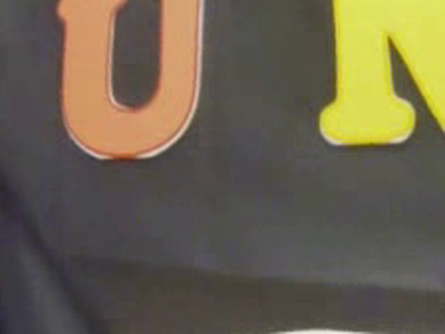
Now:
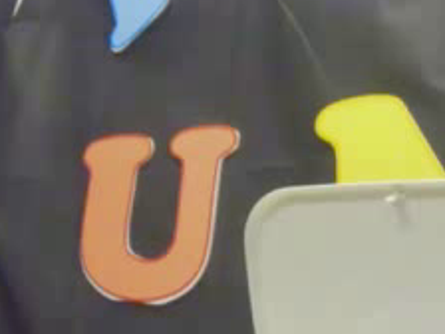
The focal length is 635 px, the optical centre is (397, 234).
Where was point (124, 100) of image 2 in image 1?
out of view
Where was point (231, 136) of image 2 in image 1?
out of view
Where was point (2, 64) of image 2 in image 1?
out of view
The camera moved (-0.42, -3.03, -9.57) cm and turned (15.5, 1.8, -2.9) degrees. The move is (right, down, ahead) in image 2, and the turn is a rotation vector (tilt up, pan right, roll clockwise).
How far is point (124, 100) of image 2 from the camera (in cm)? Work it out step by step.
Match in image 1: out of view, so can't triangulate
Depth ~ 97.7 cm
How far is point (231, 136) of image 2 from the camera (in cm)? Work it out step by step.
Match in image 1: out of view, so can't triangulate
Depth ~ 87.6 cm
